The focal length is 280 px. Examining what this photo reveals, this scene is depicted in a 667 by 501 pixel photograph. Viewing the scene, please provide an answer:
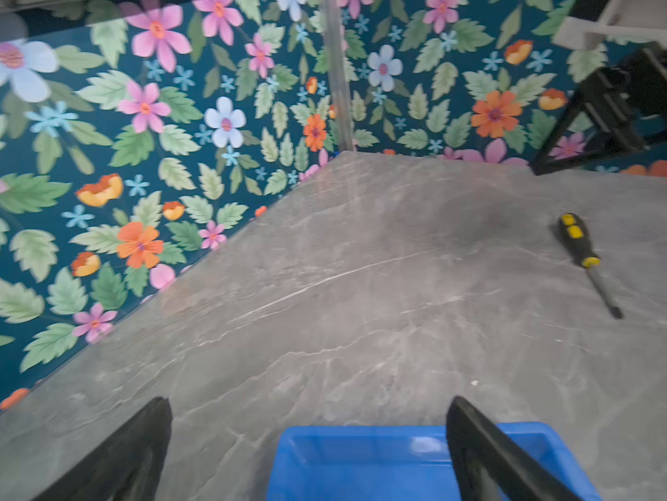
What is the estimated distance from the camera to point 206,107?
1.675 feet

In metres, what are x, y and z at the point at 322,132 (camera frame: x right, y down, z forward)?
(-0.036, -0.301, 0.763)

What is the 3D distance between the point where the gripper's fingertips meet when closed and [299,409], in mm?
230

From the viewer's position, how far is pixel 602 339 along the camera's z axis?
0.998ft

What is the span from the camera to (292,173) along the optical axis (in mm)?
713

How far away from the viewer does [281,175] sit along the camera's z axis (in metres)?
0.685

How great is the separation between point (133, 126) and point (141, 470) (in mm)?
509

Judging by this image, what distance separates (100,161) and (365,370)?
476 mm

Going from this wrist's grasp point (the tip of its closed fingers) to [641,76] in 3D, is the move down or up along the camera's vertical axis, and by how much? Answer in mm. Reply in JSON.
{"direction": "up", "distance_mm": 174}

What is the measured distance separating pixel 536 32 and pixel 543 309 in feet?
1.438

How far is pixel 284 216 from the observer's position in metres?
0.611

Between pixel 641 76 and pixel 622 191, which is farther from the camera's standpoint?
pixel 622 191

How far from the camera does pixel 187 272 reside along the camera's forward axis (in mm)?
518

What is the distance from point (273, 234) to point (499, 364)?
1.375ft

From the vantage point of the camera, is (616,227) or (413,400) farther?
(616,227)

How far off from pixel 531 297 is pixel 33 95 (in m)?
0.674

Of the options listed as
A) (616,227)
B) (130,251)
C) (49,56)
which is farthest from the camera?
(130,251)

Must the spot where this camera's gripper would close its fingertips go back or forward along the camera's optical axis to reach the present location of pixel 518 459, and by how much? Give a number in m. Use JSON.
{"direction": "back", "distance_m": 0.022}

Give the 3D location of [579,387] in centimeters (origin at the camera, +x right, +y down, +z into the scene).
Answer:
(22.6, 11.8, 27.4)

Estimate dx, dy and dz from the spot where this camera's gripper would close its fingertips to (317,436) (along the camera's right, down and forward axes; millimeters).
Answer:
(-6, 85, 125)

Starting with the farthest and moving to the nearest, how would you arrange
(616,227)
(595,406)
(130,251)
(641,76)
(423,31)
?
1. (423,31)
2. (130,251)
3. (616,227)
4. (595,406)
5. (641,76)

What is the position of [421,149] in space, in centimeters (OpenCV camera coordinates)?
(21.2, -23.1, 70.3)

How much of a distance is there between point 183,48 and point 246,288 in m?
0.396

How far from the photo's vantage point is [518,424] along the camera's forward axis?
0.204 m

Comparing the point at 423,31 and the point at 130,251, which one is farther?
the point at 423,31

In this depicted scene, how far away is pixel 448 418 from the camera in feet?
0.324

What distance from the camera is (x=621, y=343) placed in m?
0.299
